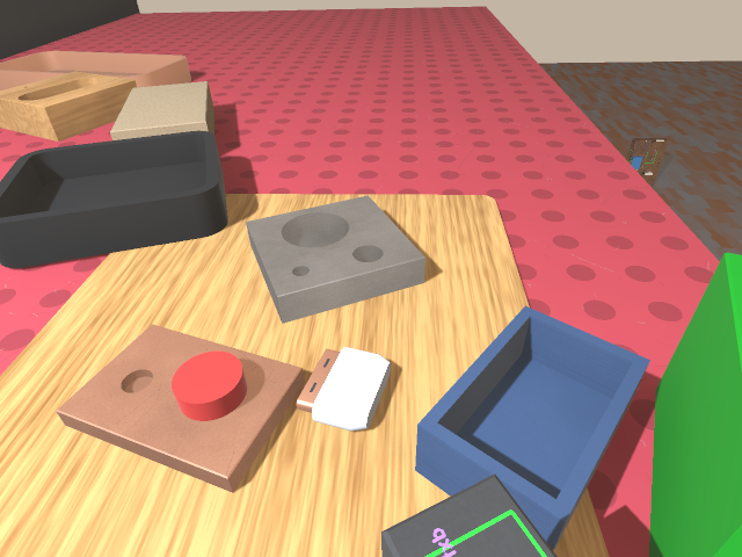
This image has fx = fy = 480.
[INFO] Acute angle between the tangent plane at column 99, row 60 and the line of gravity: 0°
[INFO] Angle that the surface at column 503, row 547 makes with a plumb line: 90°
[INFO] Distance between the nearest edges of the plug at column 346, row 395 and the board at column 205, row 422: 5 mm
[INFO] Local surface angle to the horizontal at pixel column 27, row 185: 90°
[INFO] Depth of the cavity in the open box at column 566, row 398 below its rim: 23 mm
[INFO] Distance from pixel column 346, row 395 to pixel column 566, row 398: 92 mm
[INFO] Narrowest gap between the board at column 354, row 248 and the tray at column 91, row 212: 31 mm
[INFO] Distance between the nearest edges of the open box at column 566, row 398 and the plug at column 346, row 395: 25 mm
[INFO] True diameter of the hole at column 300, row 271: 9 mm
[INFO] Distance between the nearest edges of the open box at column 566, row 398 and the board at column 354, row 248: 67 mm
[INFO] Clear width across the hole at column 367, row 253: 17 mm
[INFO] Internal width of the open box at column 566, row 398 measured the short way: 42 mm
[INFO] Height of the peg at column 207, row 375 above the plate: 11 mm
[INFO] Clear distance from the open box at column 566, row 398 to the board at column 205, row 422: 60 mm
